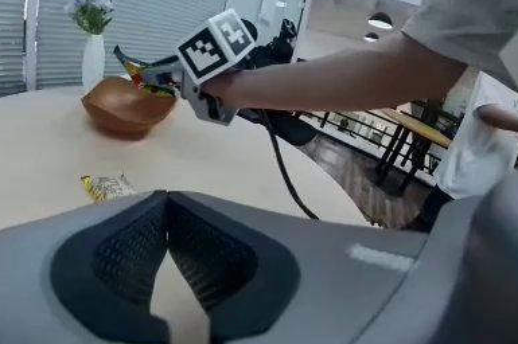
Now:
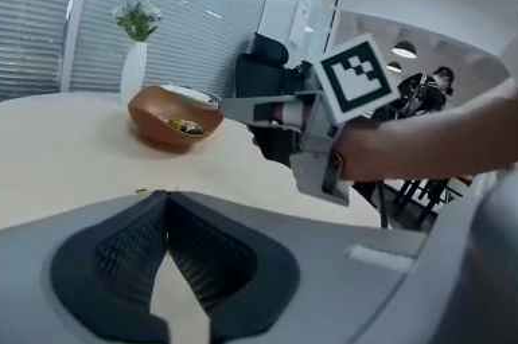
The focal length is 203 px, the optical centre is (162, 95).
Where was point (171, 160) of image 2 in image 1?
[128, 147]
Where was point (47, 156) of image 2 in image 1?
[9, 153]
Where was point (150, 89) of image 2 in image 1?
[108, 80]
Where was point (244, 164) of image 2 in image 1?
[199, 145]
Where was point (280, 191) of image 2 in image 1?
[231, 169]
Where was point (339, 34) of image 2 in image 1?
[313, 8]
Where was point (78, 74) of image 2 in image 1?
[44, 71]
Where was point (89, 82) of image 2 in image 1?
[56, 78]
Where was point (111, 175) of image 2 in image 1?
[65, 165]
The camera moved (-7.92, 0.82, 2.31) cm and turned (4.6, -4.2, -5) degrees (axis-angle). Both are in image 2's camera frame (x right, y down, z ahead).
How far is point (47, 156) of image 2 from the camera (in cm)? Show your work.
Match in image 1: (9, 153)
Lens distortion: too large to triangulate
Depth by eye ≈ 31.8 cm
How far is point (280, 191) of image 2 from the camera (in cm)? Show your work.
Match in image 1: (231, 169)
Lens distortion: too large to triangulate
Depth by eye ≈ 36.1 cm
